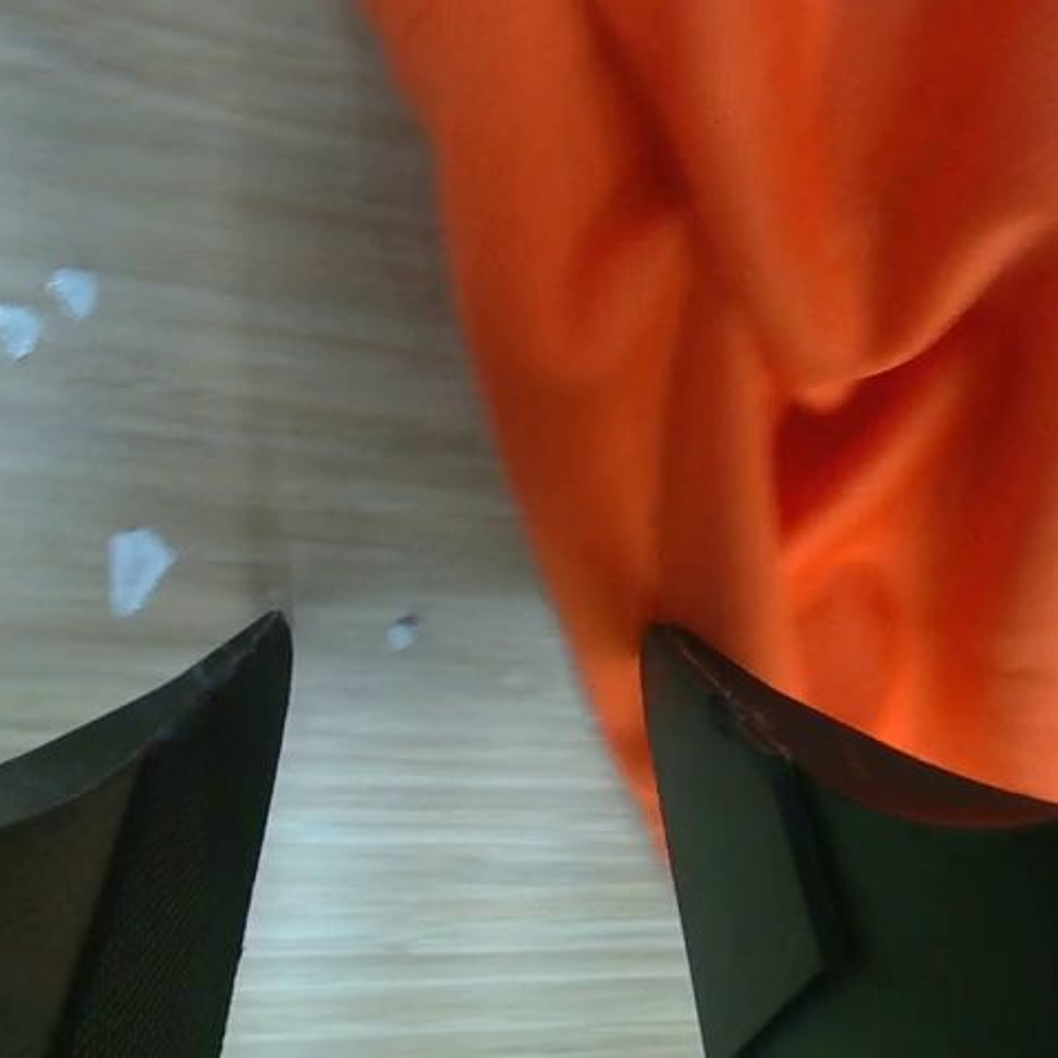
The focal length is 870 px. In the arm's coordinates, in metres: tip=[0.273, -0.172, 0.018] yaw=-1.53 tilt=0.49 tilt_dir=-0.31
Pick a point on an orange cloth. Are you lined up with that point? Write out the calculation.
Orange cloth: pixel (825, 281)
Going straight down, the gripper lands at: (463, 613)
Offset right in the image ≈ 0.048 m
Offset up in the image ≈ 0.060 m
Image right, in the arm's axes = (cos(yaw), sin(yaw)) = (cos(-1.53), sin(-1.53)) = (0.041, -0.999)
Image up, in the arm's axes = (-sin(yaw), cos(yaw)) = (0.999, 0.041)
Move = offset right · image right + offset up · image up = 0.048 · (0.041, -0.999) + 0.060 · (0.999, 0.041) = (0.062, -0.045) m
Goal = tip + move = (0.273, -0.172) + (0.062, -0.045) = (0.335, -0.217) m
Distance to move = √(0.062² + (-0.045)²) = 0.077 m
Lined up (within 0.02 m)? 0.077 ≥ 0.02, so no
